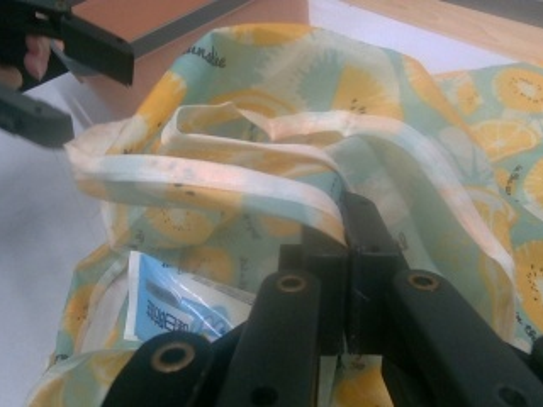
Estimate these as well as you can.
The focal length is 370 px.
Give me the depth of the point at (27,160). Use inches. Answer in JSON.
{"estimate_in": 15.6}
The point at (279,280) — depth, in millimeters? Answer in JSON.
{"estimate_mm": 73}
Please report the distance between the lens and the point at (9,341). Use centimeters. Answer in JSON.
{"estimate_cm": 26.4}
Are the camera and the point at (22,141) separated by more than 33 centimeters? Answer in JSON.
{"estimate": true}
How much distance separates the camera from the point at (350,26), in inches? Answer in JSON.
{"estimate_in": 16.2}
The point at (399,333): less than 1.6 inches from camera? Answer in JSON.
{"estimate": false}
